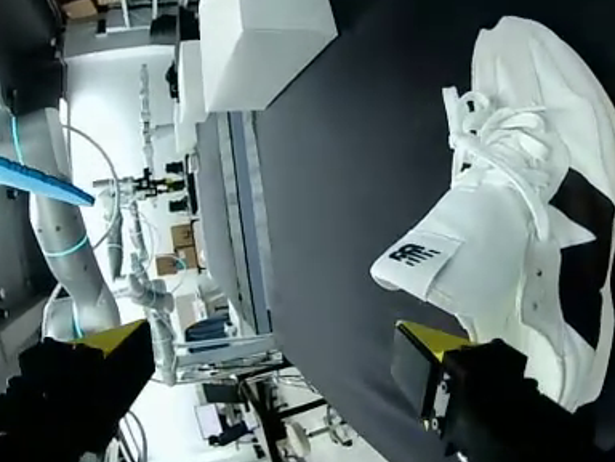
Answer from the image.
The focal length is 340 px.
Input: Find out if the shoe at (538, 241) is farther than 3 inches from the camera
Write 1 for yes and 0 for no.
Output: 1
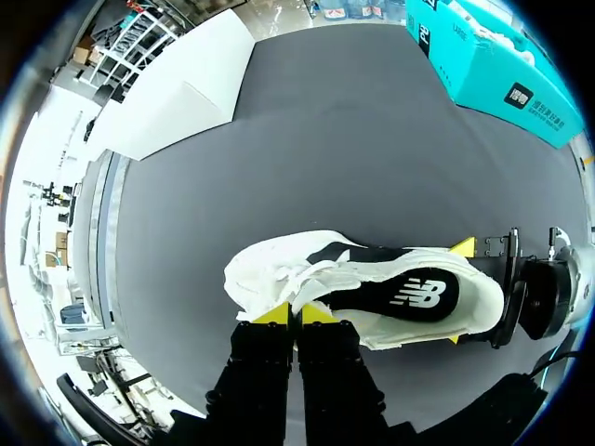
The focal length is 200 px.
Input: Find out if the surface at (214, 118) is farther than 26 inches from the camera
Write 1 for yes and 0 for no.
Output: 0
